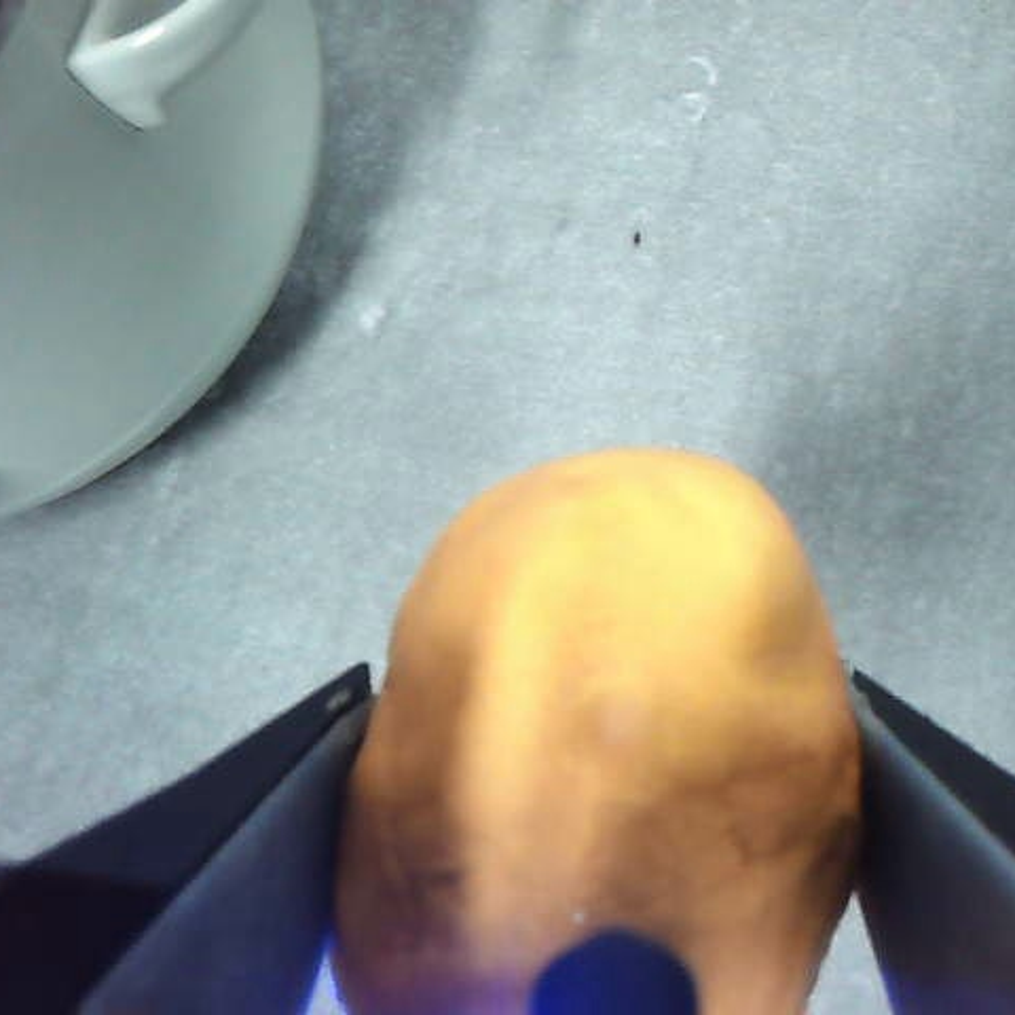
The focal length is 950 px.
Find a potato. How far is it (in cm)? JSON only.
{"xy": [607, 720], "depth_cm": 8.9}
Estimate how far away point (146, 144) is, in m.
0.213
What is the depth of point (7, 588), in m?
0.303
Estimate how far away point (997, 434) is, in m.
0.270
